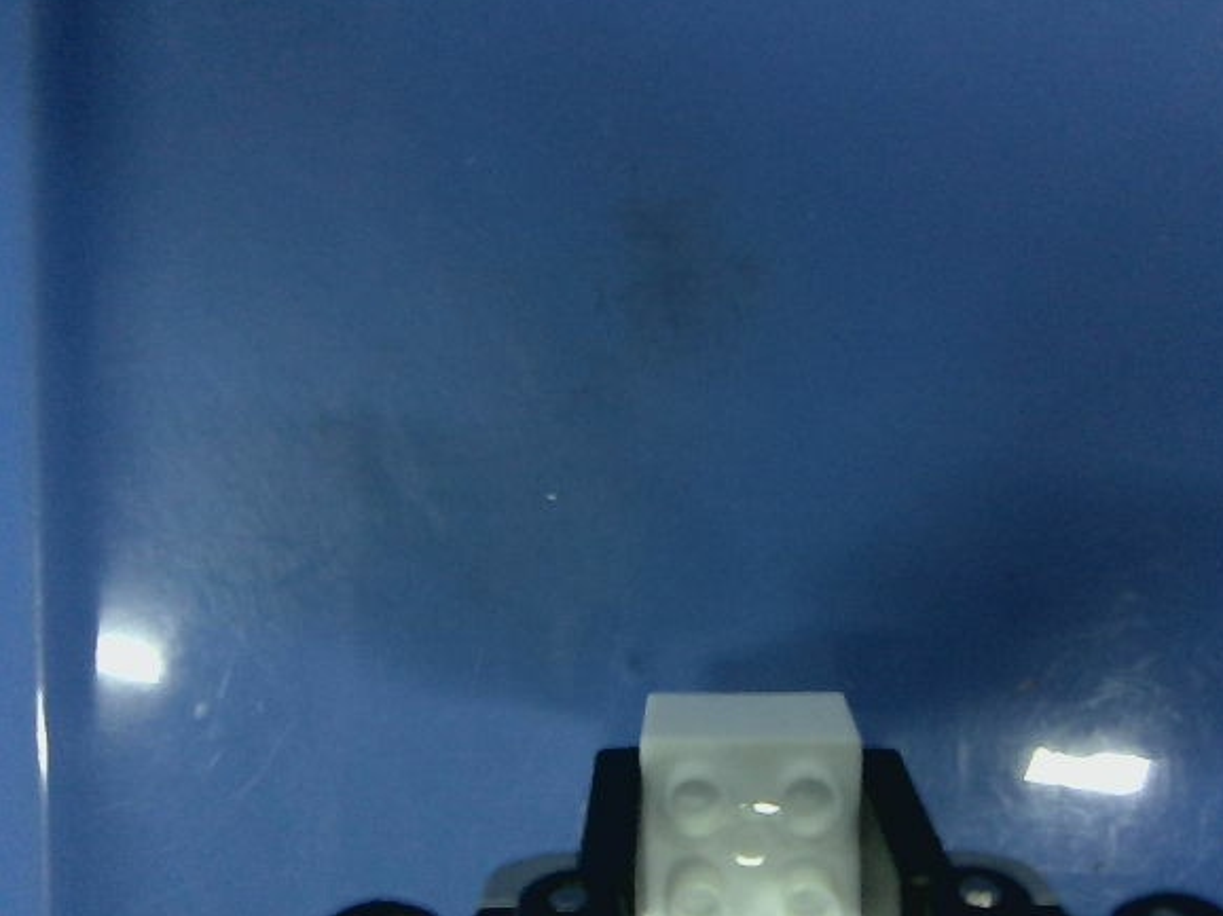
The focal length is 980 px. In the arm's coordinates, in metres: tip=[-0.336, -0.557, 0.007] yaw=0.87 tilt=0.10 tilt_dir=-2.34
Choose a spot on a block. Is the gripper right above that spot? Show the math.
Block: pixel (747, 840)
Where the gripper would land: (756, 799)
Error right in the picture: about -0.001 m
Error up in the picture: about 0.001 m
Picture right, in the arm's axes = (cos(yaw), sin(yaw)) = (cos(0.87), sin(0.87)) = (0.645, 0.764)
Picture up, in the arm's axes = (-sin(yaw), cos(yaw)) = (-0.764, 0.645)
Move = error right * picture right + error up * picture up = -0.001 * (0.645, 0.764) + 0.001 * (-0.764, 0.645) = (-0.001, 0.000) m
Goal = tip + move = (-0.336, -0.557) + (-0.001, 0.000) = (-0.337, -0.557) m
Length of the move = sqrt((-0.001)^2 + 0.000^2) = 0.001 m
Lined up (within 0.02 m)? 0.001 < 0.02, so yes
